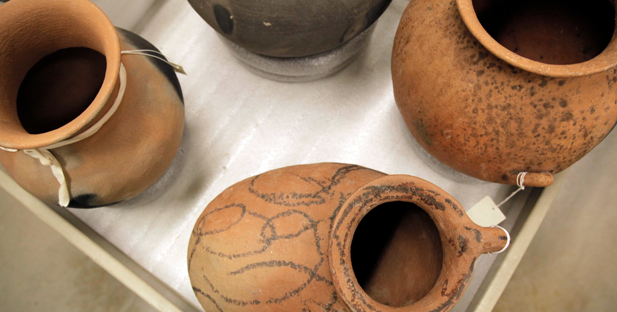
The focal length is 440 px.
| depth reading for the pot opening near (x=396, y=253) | 0.355 metres. |
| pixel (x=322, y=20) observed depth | 0.364 metres. |
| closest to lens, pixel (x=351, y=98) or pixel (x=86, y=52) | Pixel (x=86, y=52). |
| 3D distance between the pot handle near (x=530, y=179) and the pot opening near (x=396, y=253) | 0.121 metres. |
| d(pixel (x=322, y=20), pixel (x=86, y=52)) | 0.203 metres. |
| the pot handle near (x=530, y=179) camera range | 0.352 metres. |
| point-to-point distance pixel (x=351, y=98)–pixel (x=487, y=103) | 0.218 metres. |
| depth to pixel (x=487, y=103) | 0.330 metres. |
